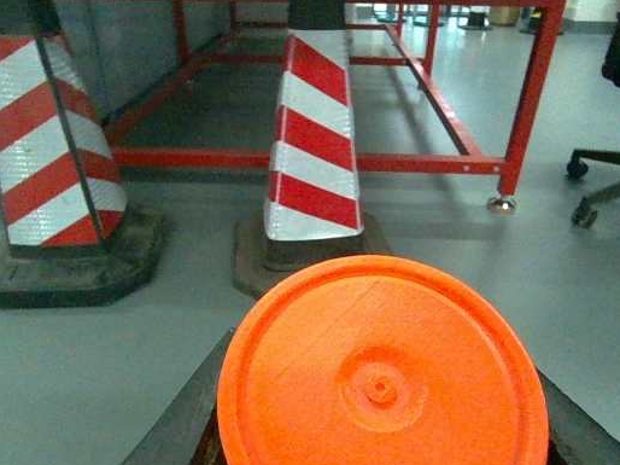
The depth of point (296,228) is 1007 mm.
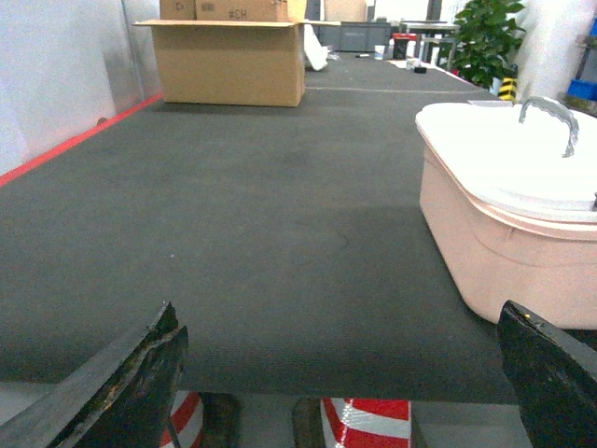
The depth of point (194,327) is 390 mm.
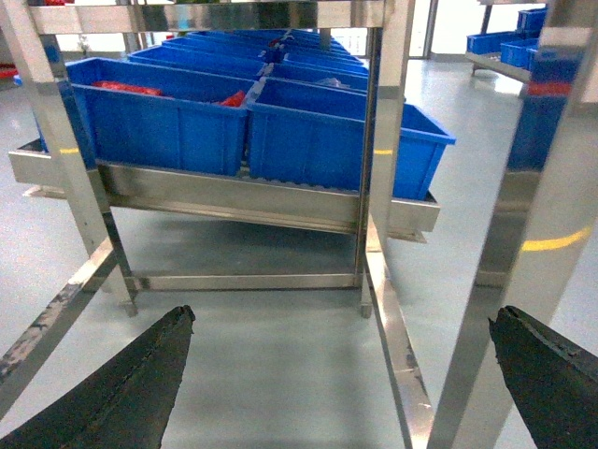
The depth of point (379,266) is 756 mm.
